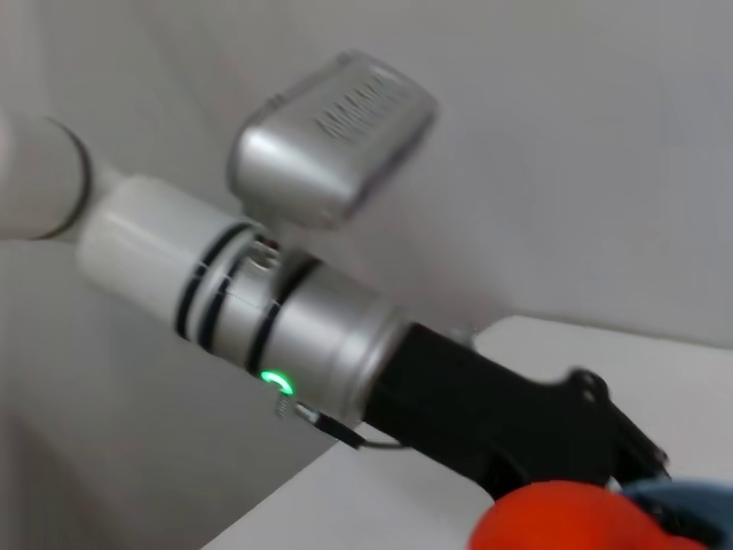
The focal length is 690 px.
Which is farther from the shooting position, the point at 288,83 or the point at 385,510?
the point at 288,83

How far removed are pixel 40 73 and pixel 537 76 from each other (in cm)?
68.7

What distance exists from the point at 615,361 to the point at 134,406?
0.735 meters

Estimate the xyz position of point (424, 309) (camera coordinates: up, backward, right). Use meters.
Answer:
(-0.046, -0.947, 0.069)

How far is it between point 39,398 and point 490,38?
32.42 inches

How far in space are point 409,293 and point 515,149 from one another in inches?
14.73

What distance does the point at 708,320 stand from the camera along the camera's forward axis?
554 mm

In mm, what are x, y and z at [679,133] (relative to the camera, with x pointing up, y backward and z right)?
(95, -464, 202)

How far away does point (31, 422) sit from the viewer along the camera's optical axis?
102.4cm

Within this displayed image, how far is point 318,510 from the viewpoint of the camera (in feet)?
2.155

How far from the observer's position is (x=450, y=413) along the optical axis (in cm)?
28.3

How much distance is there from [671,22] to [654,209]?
0.150m

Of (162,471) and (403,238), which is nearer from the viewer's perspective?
(403,238)

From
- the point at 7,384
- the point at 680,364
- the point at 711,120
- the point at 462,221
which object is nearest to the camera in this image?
the point at 711,120

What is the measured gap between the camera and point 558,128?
55.3 centimetres

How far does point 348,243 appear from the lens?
0.973 meters

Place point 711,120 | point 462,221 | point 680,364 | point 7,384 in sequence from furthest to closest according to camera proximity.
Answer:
point 7,384 → point 462,221 → point 680,364 → point 711,120

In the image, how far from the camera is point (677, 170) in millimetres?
485

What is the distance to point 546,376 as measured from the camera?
649 mm

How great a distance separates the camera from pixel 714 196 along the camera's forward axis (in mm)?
473

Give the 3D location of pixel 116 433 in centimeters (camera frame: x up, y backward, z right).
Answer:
(-24.0, -106.7, -39.4)

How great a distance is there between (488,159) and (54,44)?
0.615 m

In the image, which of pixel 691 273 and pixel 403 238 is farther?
pixel 403 238
